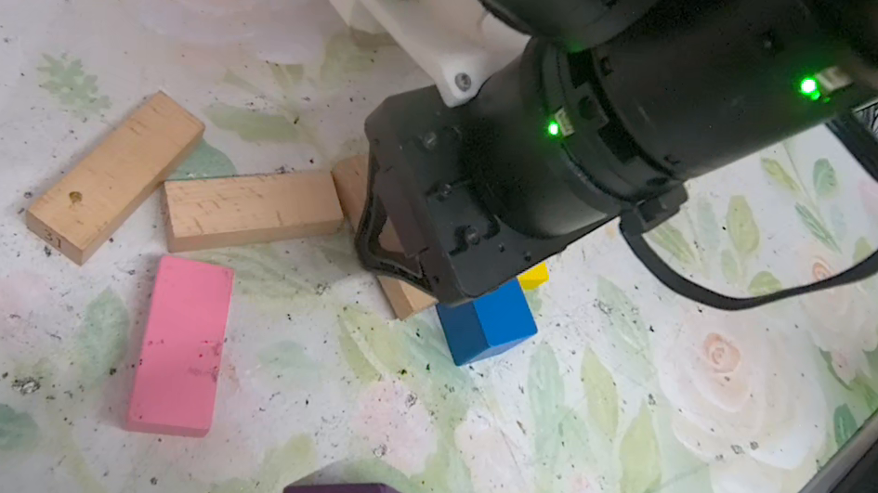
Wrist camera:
length estimate for the pink block:
6.1 centimetres
the pink block width, estimated:
2.8 centimetres
depth of the blue cube:
27.7 centimetres
